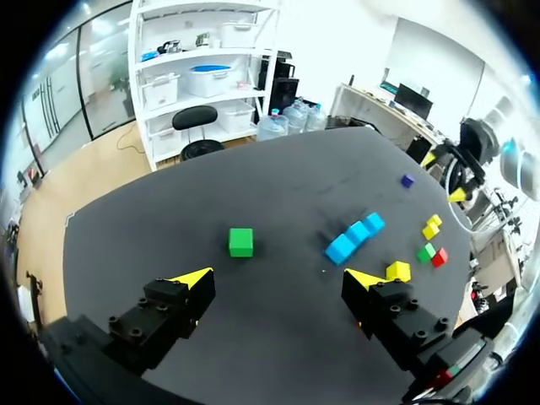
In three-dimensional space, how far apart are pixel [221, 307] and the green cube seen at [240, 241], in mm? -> 91 mm.
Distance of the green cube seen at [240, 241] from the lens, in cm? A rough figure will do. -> 22 cm.
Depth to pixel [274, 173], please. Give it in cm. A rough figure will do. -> 37 cm.
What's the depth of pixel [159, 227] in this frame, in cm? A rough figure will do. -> 24 cm.
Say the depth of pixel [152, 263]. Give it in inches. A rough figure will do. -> 8 in.
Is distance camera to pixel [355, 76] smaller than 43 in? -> No.
